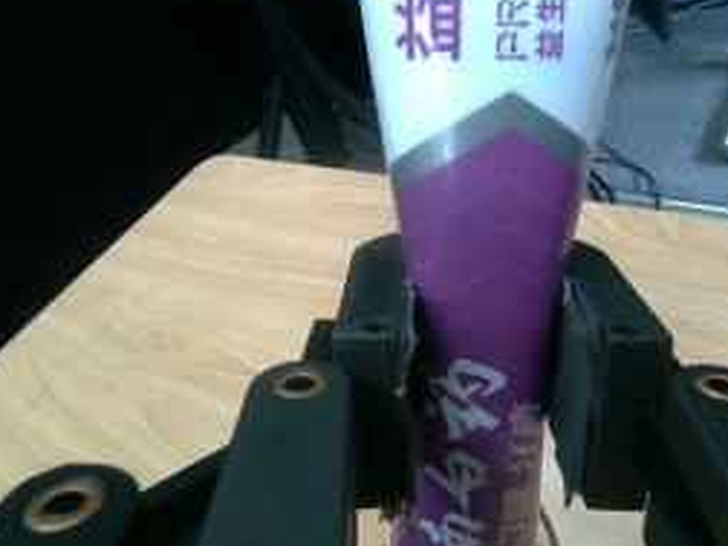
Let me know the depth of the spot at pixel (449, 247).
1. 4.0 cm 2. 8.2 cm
2. 8.2 cm
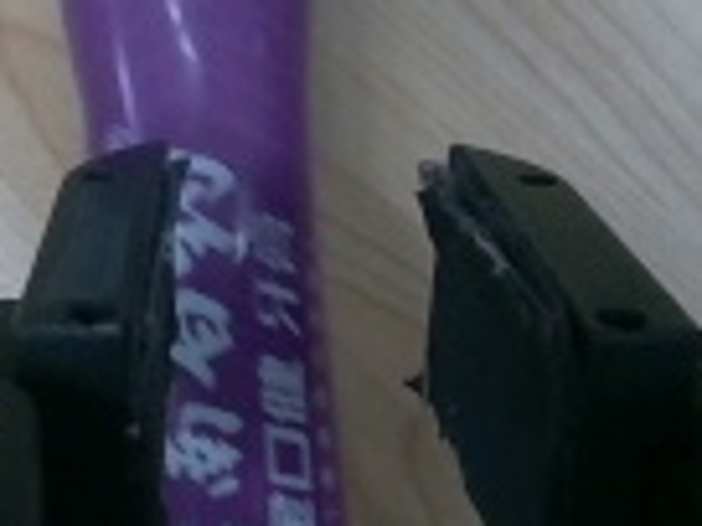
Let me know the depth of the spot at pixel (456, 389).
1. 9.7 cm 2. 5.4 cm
1. 9.7 cm
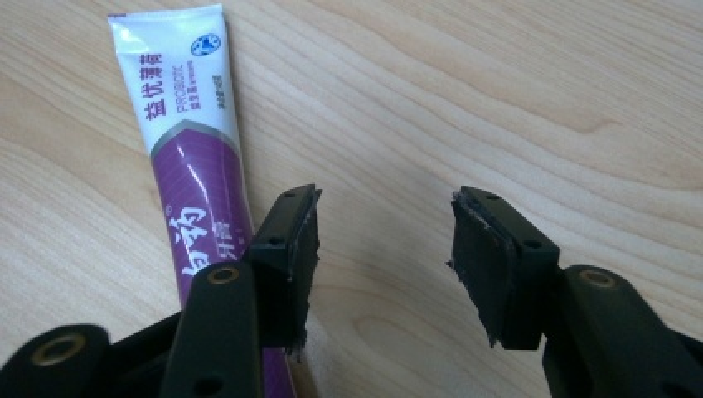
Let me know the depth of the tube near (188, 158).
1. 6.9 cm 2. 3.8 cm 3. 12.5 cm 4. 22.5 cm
3. 12.5 cm
